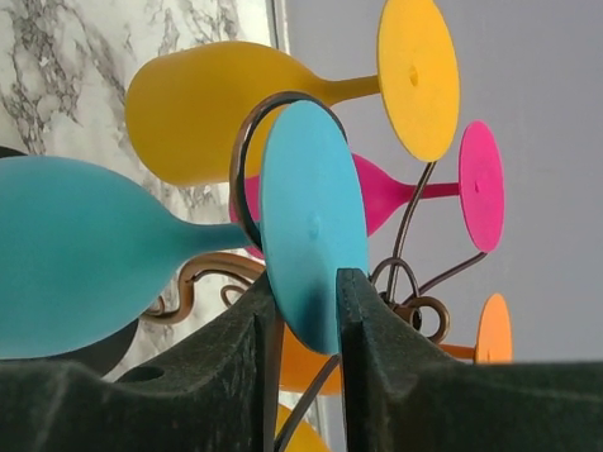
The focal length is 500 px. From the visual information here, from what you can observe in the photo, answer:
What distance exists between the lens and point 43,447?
3.4 cm

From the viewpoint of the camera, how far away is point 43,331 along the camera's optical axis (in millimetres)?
144

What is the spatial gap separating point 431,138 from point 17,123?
34.0cm

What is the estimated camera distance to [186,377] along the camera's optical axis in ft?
0.236

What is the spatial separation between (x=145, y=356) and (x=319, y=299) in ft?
1.329

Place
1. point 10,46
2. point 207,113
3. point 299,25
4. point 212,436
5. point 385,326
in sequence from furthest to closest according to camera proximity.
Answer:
point 299,25 > point 10,46 > point 207,113 > point 385,326 > point 212,436

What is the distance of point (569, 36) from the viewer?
0.490 meters

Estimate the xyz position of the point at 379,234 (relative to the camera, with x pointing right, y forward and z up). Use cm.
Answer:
(10.5, 66.6, -1.2)

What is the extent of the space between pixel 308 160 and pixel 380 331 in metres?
0.069

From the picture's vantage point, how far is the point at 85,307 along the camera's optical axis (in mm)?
146

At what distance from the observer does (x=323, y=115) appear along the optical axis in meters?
0.157

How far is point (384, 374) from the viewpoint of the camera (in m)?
0.070

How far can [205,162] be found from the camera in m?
0.276

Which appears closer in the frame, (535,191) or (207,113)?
(207,113)

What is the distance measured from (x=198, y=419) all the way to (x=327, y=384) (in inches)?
11.71

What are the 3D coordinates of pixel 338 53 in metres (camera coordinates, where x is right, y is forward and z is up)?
(0.049, 0.647, 0.226)

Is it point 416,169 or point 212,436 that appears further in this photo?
point 416,169

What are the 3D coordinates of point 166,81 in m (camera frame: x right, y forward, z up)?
(-0.072, 0.270, 0.077)

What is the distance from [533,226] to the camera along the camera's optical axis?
550 millimetres

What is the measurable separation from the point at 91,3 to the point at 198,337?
452mm

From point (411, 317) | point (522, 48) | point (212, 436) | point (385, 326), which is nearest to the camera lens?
point (212, 436)

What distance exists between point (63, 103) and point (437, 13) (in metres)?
0.338

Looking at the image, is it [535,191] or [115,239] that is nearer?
[115,239]
